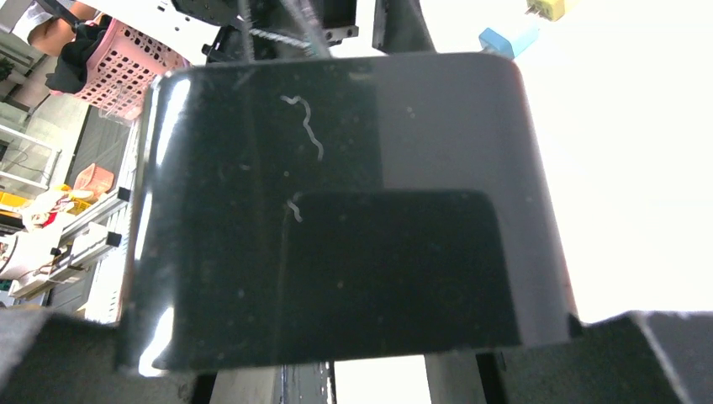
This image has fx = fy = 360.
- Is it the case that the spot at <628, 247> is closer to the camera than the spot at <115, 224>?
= Yes
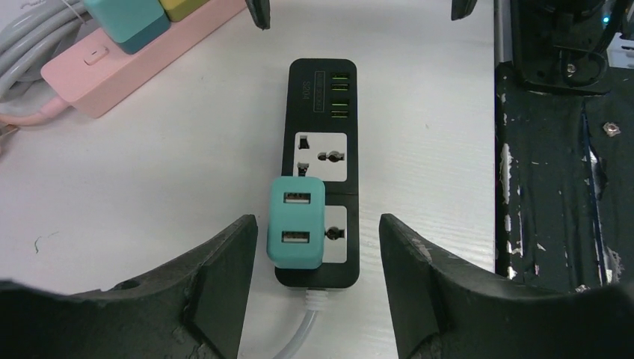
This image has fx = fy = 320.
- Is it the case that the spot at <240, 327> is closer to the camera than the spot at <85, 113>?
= Yes
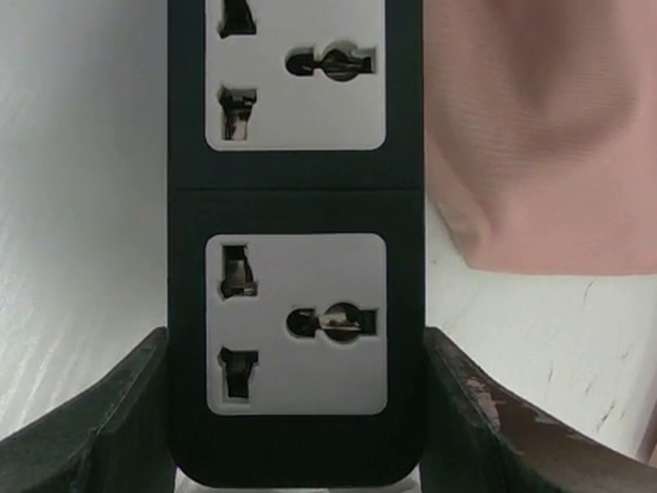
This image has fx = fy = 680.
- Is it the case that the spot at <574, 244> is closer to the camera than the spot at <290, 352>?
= No
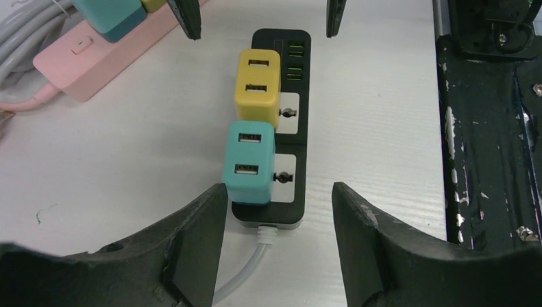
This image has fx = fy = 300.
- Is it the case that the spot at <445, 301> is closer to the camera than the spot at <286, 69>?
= Yes
